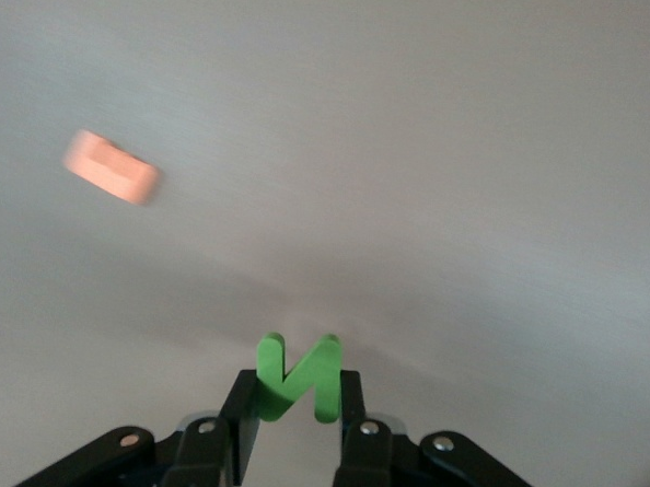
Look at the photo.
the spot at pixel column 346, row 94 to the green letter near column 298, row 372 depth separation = 42 millimeters.
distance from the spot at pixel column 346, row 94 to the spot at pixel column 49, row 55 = 134 millimeters.
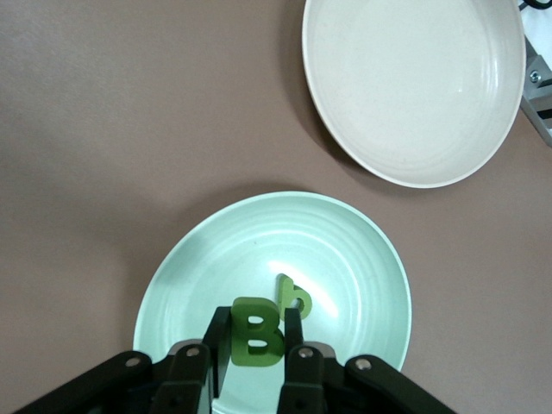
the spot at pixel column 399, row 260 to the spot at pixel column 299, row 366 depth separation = 136 millimeters.
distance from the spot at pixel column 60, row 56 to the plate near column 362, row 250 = 235 millimeters.
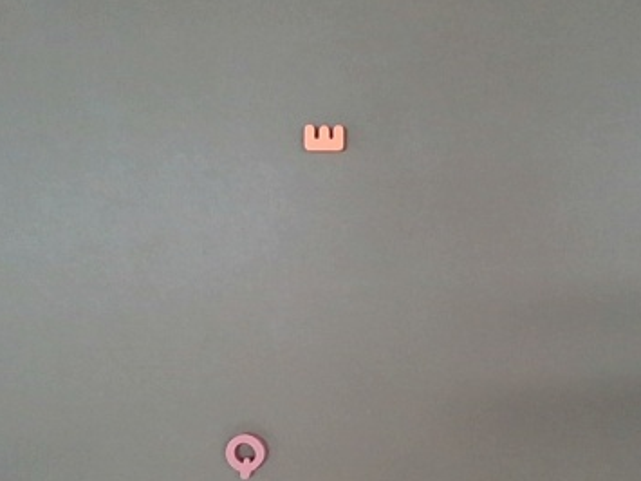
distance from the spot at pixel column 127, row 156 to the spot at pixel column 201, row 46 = 108 millimeters.
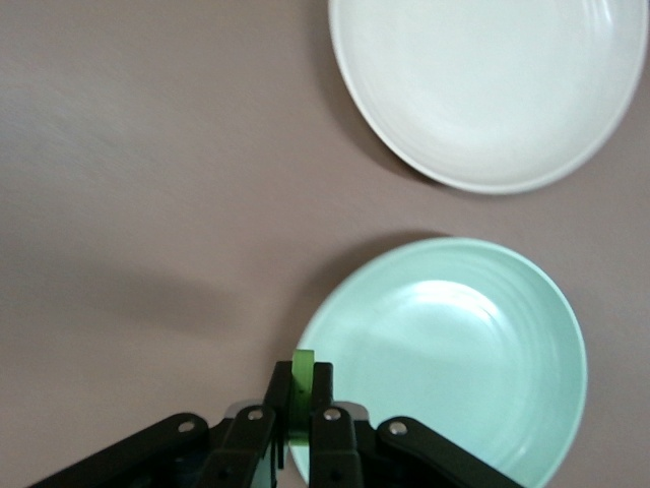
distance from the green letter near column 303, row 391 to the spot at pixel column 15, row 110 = 216 millimeters.
